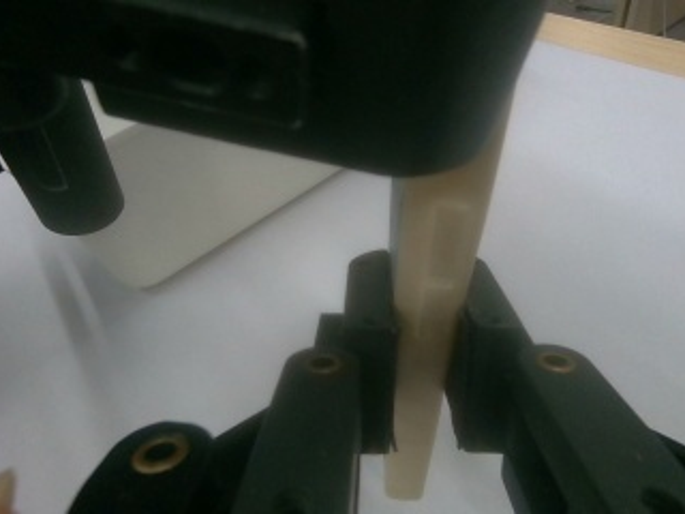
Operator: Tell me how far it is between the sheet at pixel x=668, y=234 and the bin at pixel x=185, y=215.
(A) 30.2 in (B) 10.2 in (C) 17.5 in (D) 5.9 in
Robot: B
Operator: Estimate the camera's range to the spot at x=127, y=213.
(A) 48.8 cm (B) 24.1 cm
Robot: B
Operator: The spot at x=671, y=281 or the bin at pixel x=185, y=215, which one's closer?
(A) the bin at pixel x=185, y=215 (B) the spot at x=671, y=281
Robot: B
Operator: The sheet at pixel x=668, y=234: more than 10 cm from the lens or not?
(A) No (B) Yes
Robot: B
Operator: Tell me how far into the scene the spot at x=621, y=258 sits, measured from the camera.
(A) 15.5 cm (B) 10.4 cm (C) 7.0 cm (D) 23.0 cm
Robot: D
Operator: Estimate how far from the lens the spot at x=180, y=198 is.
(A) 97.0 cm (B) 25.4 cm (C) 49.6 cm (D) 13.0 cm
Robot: B
